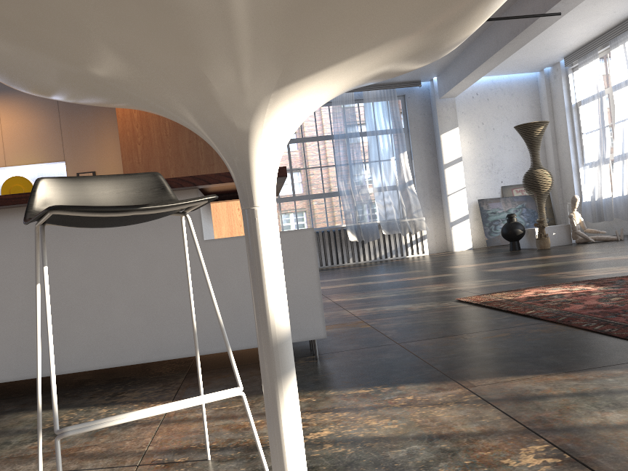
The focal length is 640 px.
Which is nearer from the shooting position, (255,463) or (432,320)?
(255,463)

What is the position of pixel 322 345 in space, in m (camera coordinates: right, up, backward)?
(0.05, -0.62, -3.64)

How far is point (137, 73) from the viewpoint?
0.82 meters

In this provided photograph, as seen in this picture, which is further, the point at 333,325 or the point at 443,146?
the point at 443,146

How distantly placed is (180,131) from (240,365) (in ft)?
8.22

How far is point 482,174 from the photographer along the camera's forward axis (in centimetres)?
1506

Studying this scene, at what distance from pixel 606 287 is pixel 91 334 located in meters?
3.47

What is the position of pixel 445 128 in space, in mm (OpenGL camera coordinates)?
(2991, 2445, -14615)

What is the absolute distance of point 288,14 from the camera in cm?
74

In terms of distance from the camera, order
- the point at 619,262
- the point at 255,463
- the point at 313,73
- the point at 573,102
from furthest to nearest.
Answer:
the point at 573,102
the point at 619,262
the point at 255,463
the point at 313,73

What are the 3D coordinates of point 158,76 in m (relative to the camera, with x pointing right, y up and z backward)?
(-0.20, 0.20, -0.82)

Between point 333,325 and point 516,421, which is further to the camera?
point 333,325

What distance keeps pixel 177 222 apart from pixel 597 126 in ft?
39.6

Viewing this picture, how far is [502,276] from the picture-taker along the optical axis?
6658mm

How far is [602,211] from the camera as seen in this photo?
12996 millimetres

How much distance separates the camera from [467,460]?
1.59 meters

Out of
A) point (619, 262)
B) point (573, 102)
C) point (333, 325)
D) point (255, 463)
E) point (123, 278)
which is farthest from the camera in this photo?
point (573, 102)

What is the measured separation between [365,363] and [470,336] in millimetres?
690

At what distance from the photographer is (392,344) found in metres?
3.38

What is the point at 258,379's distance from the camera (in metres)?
2.92

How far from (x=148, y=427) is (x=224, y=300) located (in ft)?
3.04

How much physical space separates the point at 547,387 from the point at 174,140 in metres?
3.82

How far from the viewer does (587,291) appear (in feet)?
14.5
